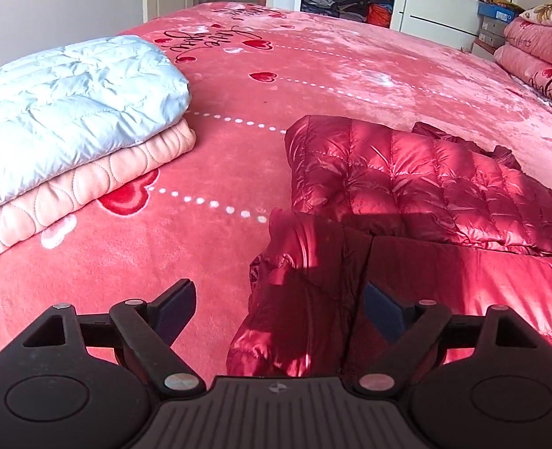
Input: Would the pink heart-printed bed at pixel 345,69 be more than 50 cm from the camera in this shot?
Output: Yes.
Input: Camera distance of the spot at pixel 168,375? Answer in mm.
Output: About 63 mm.
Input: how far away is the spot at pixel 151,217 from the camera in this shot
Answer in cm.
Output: About 31.0 cm.
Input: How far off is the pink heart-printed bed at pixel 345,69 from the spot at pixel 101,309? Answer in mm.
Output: About 651 mm.
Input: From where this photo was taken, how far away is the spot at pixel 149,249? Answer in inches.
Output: About 11.0 in.
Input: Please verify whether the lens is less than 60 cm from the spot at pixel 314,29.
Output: No.
